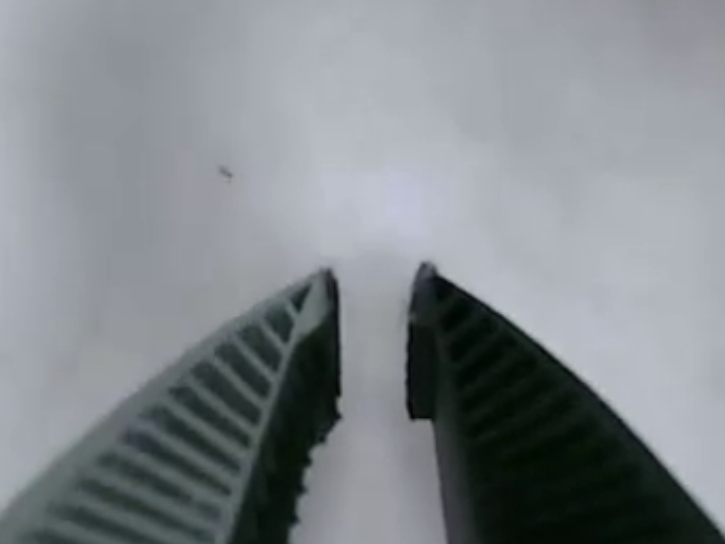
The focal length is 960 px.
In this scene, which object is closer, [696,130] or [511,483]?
[511,483]

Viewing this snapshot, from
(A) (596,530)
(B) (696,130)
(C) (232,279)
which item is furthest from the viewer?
(C) (232,279)

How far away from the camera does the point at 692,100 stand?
12.3 centimetres

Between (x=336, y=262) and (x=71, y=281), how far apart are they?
49 millimetres

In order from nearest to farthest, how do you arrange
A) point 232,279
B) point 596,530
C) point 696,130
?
point 596,530 < point 696,130 < point 232,279

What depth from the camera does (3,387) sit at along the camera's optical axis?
0.169 m

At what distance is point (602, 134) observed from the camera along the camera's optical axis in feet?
0.420

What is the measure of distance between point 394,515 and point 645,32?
0.076 metres

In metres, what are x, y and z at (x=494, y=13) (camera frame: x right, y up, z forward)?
(0.019, 0.036, 0.133)

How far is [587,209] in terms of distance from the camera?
130 mm

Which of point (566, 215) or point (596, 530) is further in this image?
point (566, 215)

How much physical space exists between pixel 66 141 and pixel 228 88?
3.2 centimetres

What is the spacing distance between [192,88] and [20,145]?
0.035m

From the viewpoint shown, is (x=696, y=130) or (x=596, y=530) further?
(x=696, y=130)

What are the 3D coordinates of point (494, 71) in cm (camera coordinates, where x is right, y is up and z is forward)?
(1.9, 2.8, 13.3)

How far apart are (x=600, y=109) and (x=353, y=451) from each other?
0.200ft

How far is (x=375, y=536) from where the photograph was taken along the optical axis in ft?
0.471

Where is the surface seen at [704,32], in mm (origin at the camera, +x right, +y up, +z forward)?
(45, 31, 122)

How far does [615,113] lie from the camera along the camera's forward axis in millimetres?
127

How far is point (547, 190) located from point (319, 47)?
0.135 ft

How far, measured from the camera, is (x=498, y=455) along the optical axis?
0.338 feet

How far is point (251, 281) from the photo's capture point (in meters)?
0.150

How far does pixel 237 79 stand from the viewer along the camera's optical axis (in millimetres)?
149
